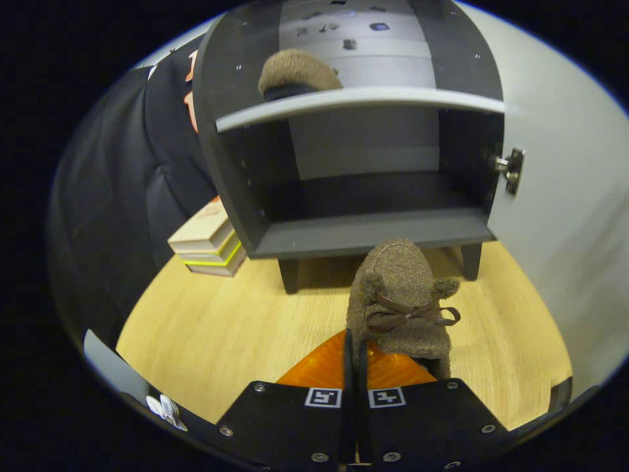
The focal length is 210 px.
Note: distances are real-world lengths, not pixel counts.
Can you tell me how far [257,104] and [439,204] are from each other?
1.171 ft

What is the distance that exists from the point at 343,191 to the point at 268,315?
305 mm

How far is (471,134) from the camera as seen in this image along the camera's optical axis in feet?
0.826

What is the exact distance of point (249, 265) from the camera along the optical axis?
1.492 feet

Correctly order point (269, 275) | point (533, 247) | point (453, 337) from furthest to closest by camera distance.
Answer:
point (269, 275), point (453, 337), point (533, 247)

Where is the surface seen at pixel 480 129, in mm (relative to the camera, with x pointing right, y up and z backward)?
(242, 198, -216)

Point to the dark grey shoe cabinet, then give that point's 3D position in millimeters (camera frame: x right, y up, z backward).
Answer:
(357, 229), at (63, 11, -313)

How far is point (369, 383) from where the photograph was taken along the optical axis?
0.072 metres

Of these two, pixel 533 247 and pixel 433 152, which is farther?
pixel 433 152

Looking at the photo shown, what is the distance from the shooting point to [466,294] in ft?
0.894

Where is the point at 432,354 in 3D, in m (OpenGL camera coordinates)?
(0.063, -0.079, -0.090)

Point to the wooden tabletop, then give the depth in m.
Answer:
[227,321], 0.340 m

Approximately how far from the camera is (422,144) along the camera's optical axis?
428 millimetres

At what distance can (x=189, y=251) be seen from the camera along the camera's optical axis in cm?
44.6

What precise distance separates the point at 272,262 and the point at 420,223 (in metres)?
0.303

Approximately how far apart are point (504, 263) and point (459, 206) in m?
0.167

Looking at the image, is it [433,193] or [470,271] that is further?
[433,193]

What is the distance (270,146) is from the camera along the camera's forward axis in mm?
372

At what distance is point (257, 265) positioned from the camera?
17.65 inches

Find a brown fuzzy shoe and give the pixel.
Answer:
(400,298)
